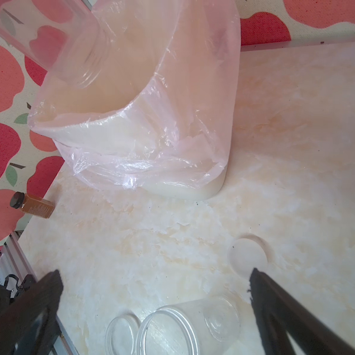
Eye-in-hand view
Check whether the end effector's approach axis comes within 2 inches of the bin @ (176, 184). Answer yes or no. yes
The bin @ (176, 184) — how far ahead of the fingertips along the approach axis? approx. 140 millimetres
